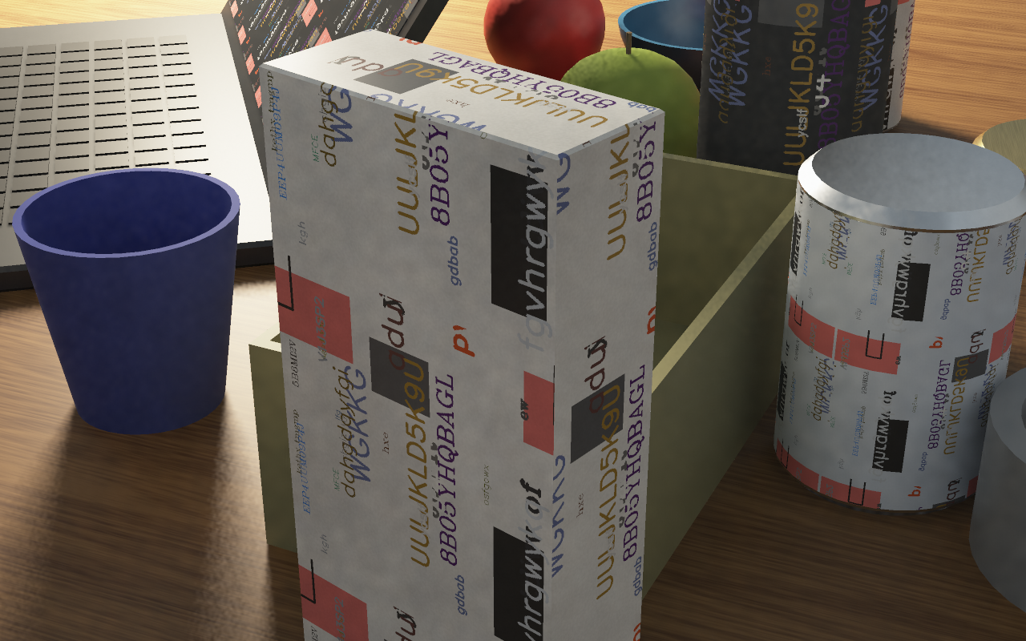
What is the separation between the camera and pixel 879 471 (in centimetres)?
50.5

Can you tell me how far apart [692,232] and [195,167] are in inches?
10.58

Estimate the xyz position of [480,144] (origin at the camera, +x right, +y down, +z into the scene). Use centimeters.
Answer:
(-0.7, -3.8, 33.5)

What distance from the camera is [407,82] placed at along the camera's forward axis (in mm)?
363

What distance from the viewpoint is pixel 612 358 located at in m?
0.362

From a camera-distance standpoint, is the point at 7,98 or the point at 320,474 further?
the point at 7,98

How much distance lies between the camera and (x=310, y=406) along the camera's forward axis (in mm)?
412

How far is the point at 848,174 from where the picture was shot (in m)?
0.491

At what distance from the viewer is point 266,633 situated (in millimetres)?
463

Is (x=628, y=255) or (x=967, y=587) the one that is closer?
(x=628, y=255)

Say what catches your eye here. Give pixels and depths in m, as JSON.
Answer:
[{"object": "cup", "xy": [137, 304], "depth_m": 0.528}]

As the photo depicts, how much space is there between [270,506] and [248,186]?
274mm

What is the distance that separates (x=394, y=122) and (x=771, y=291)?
231 mm

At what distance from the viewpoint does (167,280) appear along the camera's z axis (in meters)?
0.527

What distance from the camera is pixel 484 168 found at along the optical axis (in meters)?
0.337

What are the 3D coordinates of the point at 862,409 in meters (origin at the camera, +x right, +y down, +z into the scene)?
(0.112, 0.029, 0.497)

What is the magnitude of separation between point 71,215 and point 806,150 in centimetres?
28.4

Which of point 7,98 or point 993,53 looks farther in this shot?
point 993,53
